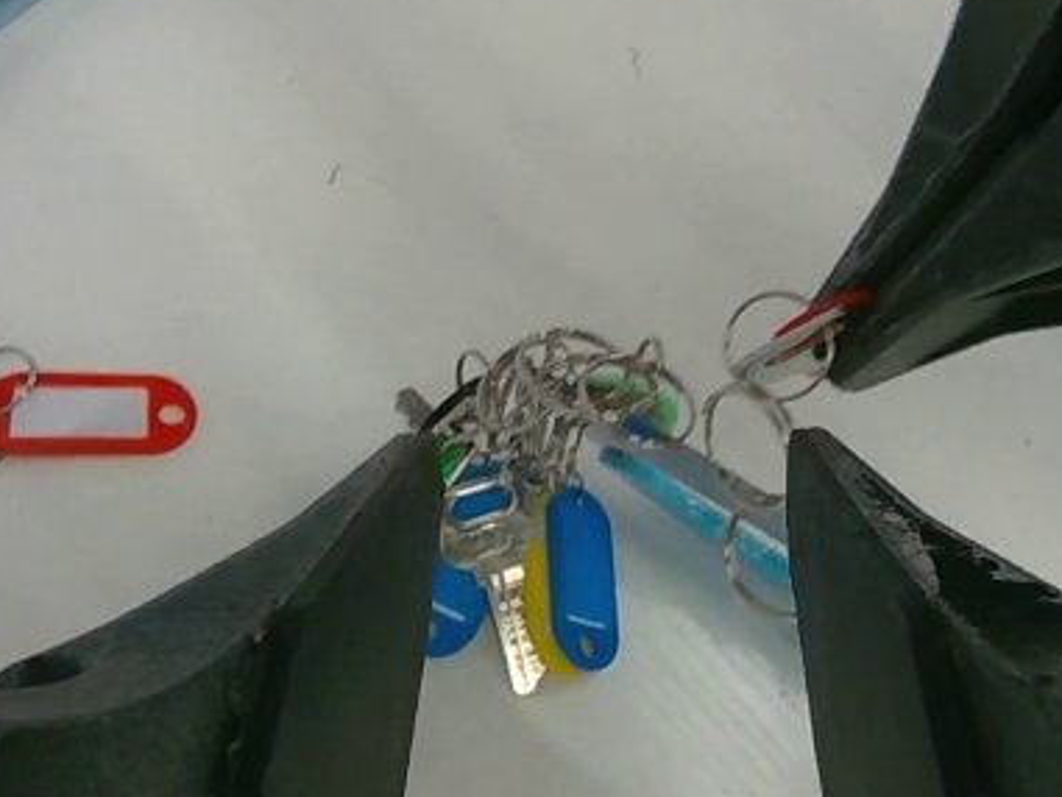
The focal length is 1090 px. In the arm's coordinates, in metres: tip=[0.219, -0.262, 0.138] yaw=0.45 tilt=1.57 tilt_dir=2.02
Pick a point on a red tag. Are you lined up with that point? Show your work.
Red tag: at (57, 413)
Going straight down, the gripper lands at: (430, 748)
Gap right in the image ≈ -0.098 m
Gap up in the image ≈ 0.068 m
Image right, in the arm's axes = (cos(yaw), sin(yaw)) = (cos(0.45), sin(0.45)) = (0.900, 0.435)
Image up, in the arm's axes = (-sin(yaw), cos(yaw)) = (-0.435, 0.900)
Move = gap right · image right + gap up · image up = -0.098 · (0.900, 0.435) + 0.068 · (-0.435, 0.900) = (-0.118, 0.019) m
Goal = tip + move = (0.219, -0.262) + (-0.118, 0.019) = (0.101, -0.243) m
Length of the move = √((-0.118)² + 0.019²) = 0.120 m
Lined up (within 0.02 m)? 0.120 ≥ 0.02, so no
